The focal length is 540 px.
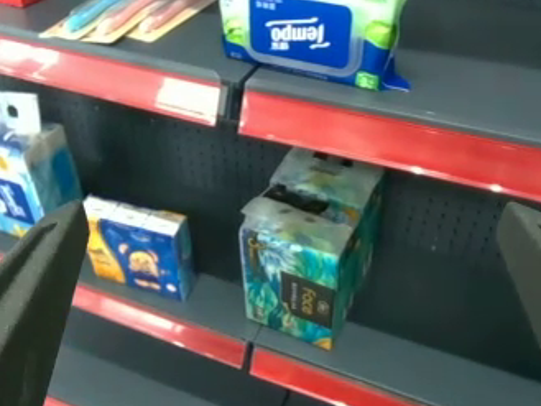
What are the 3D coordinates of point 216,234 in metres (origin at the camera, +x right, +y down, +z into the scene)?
(-0.092, 0.052, 0.855)

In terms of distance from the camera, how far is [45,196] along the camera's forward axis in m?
0.764

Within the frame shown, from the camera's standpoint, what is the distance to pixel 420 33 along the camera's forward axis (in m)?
0.568

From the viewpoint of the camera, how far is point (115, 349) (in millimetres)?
1034

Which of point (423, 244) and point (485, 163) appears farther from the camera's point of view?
point (423, 244)

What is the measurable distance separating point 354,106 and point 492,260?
475mm

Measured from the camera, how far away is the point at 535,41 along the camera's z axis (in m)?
0.554

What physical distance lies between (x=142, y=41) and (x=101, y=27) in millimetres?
44

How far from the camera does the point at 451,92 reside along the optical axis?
0.474 m

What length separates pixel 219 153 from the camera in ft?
2.867

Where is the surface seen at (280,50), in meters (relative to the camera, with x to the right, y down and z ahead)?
(0.006, -0.134, 0.484)

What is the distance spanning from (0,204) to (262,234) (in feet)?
1.416

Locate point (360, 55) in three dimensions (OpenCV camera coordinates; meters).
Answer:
(0.073, -0.123, 0.462)

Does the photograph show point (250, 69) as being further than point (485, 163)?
Yes

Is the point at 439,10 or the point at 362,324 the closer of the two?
the point at 439,10

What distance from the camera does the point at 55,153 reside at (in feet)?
2.515

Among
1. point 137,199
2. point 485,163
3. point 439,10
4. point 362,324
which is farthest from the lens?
point 137,199

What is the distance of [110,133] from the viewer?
0.940m

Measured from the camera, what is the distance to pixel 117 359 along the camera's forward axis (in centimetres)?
101.9

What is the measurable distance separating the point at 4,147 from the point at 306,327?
47.5cm

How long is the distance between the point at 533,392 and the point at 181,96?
569 millimetres

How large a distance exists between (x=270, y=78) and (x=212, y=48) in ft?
0.256

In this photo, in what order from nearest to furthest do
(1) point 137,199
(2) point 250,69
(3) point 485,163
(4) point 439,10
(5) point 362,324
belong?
(3) point 485,163 < (2) point 250,69 < (4) point 439,10 < (5) point 362,324 < (1) point 137,199
